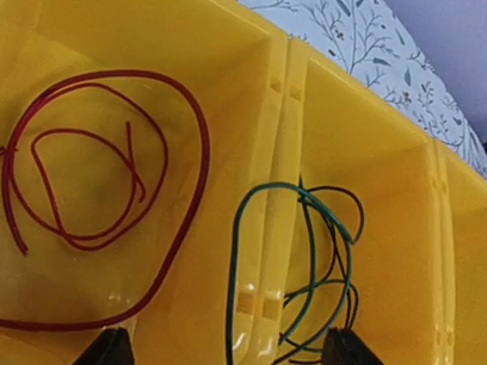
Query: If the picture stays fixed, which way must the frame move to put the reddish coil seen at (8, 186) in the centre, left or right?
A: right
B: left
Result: B
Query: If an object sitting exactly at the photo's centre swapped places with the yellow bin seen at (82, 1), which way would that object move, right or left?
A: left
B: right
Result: A
